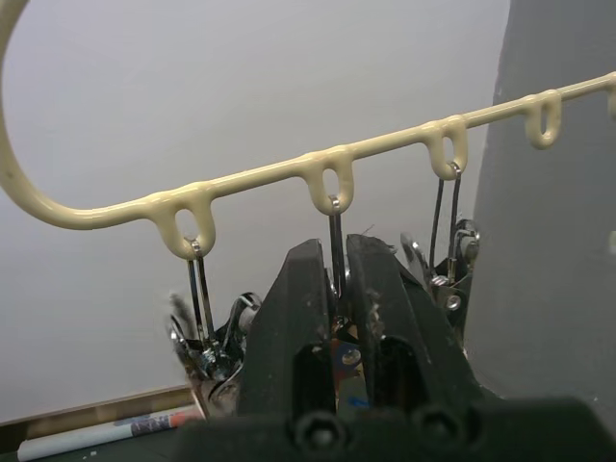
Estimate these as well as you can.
Work out which of the surface at column 495, row 204 and the surface at column 602, row 294 is closer to the camera.
A) the surface at column 495, row 204 B) the surface at column 602, row 294
Answer: B) the surface at column 602, row 294
i need the depth for the surface at column 528, row 13
A) 0.720 m B) 1.983 m C) 3.289 m D) 1.195 m
Answer: A) 0.720 m
Between the surface at column 134, row 43 and the surface at column 586, row 363, which is at greater depth?
A) the surface at column 134, row 43 B) the surface at column 586, row 363
Answer: B) the surface at column 586, row 363
Please identify which of the surface at column 265, row 72 and the surface at column 407, row 307 is nearest the camera.
A) the surface at column 265, row 72 B) the surface at column 407, row 307
Answer: B) the surface at column 407, row 307
For the log: distance between the surface at column 586, row 363 and the surface at column 495, row 204?
A) 0.632 m B) 0.373 m
Answer: B) 0.373 m
How far does the surface at column 528, row 13 sit from the surface at column 407, row 307?
A) 0.877 m B) 1.526 m C) 0.504 m
Answer: A) 0.877 m
